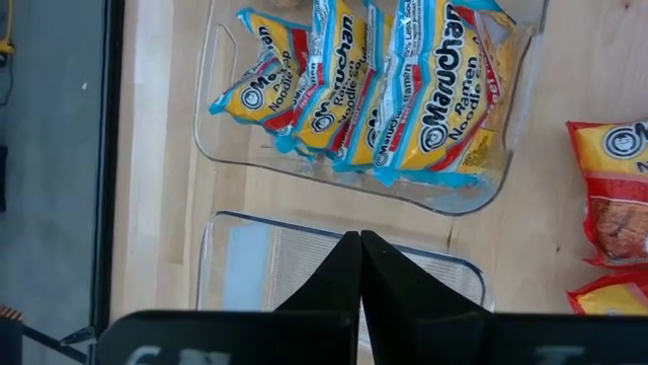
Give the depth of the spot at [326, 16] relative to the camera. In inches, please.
9.4 in
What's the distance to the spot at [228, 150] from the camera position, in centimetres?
41.2 cm
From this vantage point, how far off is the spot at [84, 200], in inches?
73.9 in
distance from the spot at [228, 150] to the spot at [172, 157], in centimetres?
9.6 cm
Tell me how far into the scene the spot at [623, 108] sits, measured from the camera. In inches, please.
10.1 in
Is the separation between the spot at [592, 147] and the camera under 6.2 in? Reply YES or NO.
NO
